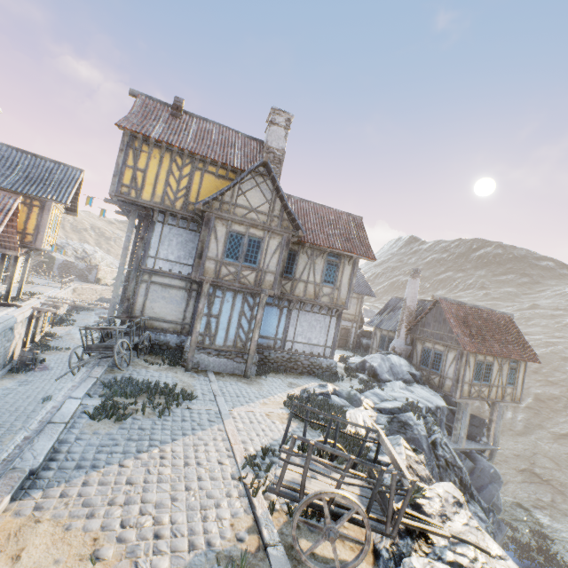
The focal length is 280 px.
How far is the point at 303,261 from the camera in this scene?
15.2 m

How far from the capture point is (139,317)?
41.2 feet

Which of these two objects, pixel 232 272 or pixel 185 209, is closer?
pixel 232 272

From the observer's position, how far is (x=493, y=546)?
5.11 meters

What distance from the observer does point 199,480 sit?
225 inches

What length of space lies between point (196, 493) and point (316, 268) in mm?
11675

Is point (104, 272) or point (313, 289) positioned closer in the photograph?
point (313, 289)

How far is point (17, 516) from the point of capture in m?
4.18

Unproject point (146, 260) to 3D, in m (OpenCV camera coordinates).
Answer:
(-6.74, -1.16, 13.95)

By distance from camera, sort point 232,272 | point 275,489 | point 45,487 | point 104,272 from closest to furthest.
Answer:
point 275,489 < point 45,487 < point 232,272 < point 104,272

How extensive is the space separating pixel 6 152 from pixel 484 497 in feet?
119

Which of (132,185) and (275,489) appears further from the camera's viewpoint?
(132,185)

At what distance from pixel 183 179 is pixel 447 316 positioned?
17.6 metres

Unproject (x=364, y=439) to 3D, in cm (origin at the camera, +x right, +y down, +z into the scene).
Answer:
(164, 318, 580)

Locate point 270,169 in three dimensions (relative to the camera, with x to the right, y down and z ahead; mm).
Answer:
(-629, -5211, 12977)

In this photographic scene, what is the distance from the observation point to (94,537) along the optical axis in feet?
13.5

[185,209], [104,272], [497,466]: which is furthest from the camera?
[104,272]

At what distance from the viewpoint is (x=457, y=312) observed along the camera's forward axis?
62.3 feet

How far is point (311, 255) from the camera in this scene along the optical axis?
50.3 ft

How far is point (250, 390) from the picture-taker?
37.4 ft

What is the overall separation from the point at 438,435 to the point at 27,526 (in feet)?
43.5

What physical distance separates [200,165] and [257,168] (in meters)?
3.14

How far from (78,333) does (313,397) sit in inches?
1051
